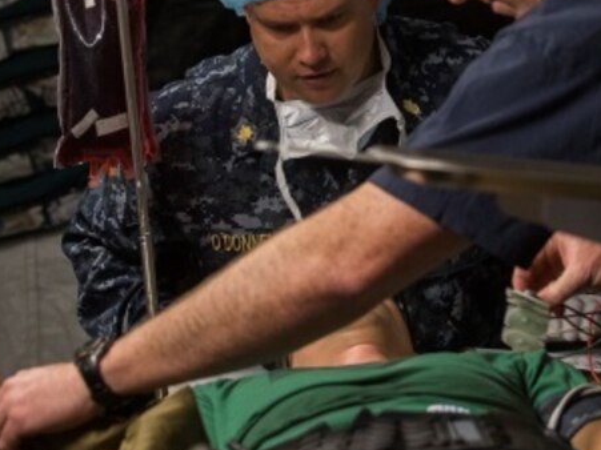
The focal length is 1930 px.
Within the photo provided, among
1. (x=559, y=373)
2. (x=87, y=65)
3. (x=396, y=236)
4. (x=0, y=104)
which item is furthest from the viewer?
(x=0, y=104)

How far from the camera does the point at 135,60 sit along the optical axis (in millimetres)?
2856

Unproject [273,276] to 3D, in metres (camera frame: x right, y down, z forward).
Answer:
(-0.03, 0.05, 2.00)

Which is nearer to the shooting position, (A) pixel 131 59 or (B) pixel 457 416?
(B) pixel 457 416

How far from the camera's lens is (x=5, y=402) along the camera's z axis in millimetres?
2192

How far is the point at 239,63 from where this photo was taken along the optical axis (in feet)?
10.5

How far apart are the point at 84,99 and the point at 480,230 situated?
1.09 m

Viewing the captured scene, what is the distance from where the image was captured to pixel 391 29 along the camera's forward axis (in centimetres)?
319

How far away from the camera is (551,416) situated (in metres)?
2.28

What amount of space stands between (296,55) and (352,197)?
1077 millimetres

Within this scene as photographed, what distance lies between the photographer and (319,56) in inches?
119

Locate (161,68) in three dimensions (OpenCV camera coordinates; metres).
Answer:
(-0.29, -0.33, 4.13)

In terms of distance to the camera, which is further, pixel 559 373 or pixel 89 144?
pixel 89 144

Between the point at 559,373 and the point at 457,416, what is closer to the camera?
the point at 457,416

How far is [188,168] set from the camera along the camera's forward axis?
3.11m

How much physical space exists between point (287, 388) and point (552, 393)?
34 centimetres

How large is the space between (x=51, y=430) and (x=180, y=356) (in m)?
0.23

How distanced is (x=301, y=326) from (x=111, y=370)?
0.23m

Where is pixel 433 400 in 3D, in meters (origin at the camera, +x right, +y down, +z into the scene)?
(0.15, 0.20, 2.18)

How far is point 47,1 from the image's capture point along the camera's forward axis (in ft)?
13.8

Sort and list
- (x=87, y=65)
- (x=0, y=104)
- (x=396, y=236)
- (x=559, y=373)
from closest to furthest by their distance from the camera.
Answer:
(x=396, y=236) < (x=559, y=373) < (x=87, y=65) < (x=0, y=104)

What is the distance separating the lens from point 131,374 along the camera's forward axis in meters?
2.09

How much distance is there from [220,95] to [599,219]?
166 centimetres
